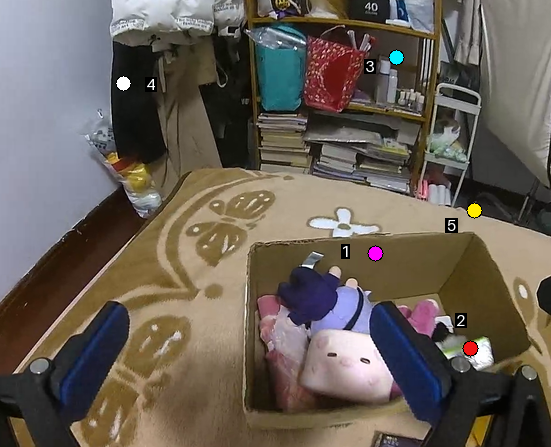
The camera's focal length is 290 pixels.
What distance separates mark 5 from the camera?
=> 1171mm
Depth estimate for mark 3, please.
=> 995mm
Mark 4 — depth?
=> 806mm
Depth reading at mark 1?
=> 264mm
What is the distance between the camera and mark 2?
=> 173mm
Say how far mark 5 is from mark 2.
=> 1312mm
